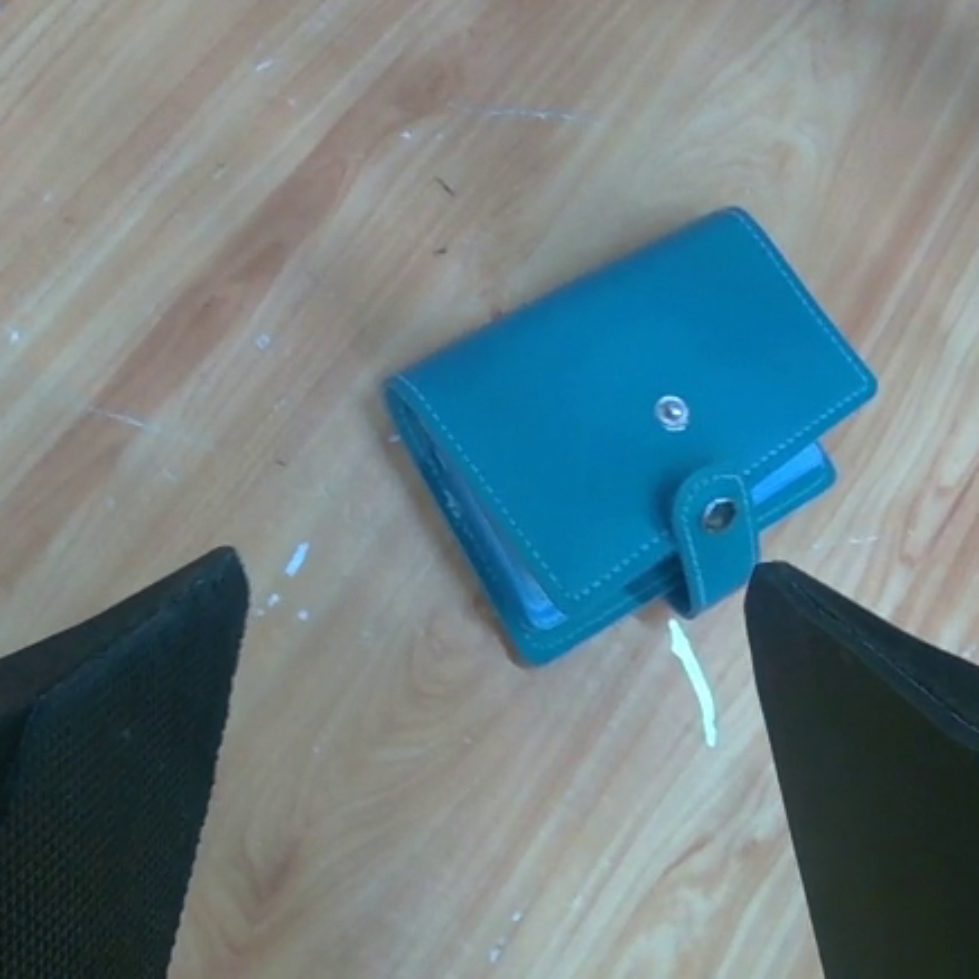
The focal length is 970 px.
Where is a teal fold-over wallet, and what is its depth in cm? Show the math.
Location: (612, 424)
Edges: (459, 541), (839, 334)
Size in pixels = sqrt((839 - 459)**2 + (541 - 334)**2) = 433 px
Real size ~ 10.9 cm
Depth = focal length * real size / size in pixels = 970 * 10.9 / 433 = 24.4 cm
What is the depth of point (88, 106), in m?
0.237
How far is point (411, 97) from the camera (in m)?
0.261
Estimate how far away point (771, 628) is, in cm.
13.5
